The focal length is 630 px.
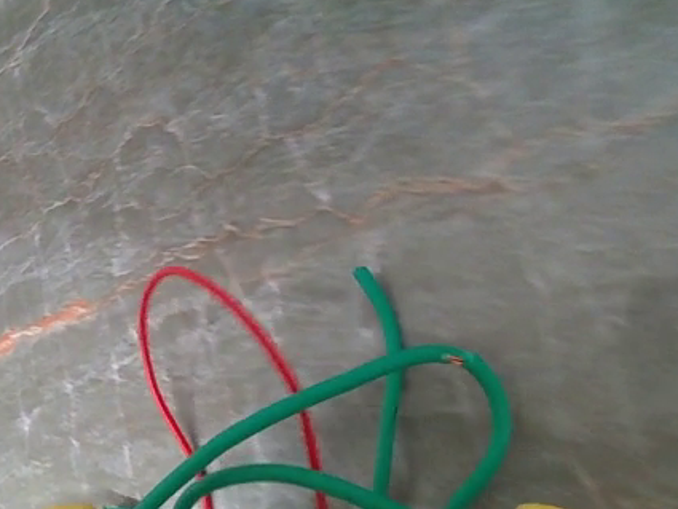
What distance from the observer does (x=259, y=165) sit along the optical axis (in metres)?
0.14

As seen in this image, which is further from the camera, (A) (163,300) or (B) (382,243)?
(A) (163,300)

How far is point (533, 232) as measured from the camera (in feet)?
0.37

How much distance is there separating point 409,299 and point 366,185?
0.03 metres

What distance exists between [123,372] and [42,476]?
0.04 meters

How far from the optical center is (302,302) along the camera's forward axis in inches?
5.27

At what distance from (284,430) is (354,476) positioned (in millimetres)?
19

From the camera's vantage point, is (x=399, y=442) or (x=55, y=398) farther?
(x=55, y=398)

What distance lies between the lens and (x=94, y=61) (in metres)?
0.17

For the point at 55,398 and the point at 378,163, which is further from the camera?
the point at 55,398

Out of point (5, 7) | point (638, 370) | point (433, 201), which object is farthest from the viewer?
point (5, 7)

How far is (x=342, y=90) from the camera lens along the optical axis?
0.446 feet

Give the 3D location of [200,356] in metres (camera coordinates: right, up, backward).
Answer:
(-0.033, -0.024, -0.145)

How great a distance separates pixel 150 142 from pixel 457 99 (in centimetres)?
8.0

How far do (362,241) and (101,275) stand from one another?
7.7cm

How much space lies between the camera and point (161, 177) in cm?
15.7

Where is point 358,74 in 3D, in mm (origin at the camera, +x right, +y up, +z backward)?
(4, 38, -135)

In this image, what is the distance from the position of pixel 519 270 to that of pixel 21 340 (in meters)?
0.14

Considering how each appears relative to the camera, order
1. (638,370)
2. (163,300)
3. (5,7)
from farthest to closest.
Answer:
(5,7) > (163,300) > (638,370)

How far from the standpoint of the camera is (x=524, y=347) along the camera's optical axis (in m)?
0.11

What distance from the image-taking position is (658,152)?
0.11m

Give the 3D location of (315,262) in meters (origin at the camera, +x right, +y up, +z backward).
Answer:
(-0.005, -0.002, -0.134)

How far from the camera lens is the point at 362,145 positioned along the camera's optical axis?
13.2 cm
